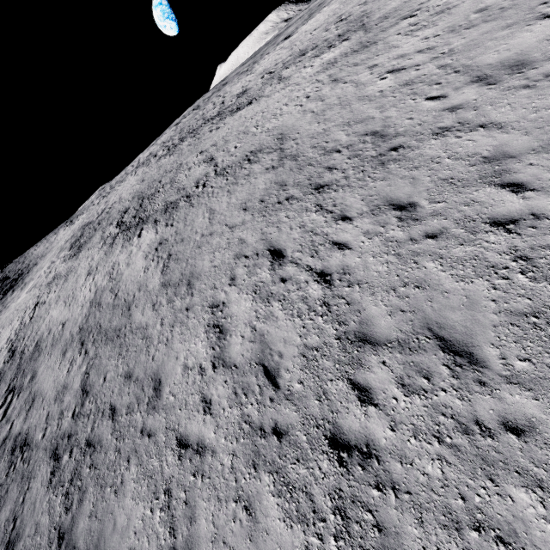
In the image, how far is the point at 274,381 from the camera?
6.74 meters

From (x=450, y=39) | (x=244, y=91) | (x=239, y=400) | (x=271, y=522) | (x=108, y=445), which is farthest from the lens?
(x=244, y=91)

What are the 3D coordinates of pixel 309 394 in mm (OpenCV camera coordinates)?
(774, 2667, 6117)

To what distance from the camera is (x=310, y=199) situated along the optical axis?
33.7 feet

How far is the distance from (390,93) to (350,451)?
12.9 meters

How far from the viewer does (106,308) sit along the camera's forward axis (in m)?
14.2

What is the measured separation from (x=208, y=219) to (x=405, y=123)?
9.49 m

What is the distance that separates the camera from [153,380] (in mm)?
9039

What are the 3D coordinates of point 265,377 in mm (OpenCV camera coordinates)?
(-227, 2586, 6926)

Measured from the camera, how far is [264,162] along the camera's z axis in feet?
47.4

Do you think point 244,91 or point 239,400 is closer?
point 239,400

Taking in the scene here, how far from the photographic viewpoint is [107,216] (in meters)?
30.6

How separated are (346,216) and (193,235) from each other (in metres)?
8.22

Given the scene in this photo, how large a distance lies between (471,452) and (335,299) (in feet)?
12.7

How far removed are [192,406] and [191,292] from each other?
457 centimetres

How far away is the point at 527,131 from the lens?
6953mm

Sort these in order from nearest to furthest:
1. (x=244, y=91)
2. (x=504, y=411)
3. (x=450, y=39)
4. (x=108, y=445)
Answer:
(x=504, y=411), (x=108, y=445), (x=450, y=39), (x=244, y=91)

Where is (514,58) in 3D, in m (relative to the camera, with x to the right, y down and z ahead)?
(7.43, -6.74, 8.54)

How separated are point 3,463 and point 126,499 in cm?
778

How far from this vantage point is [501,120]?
7543 mm

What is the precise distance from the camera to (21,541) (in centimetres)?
779

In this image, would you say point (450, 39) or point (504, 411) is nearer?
point (504, 411)

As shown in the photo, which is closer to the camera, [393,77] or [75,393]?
[75,393]
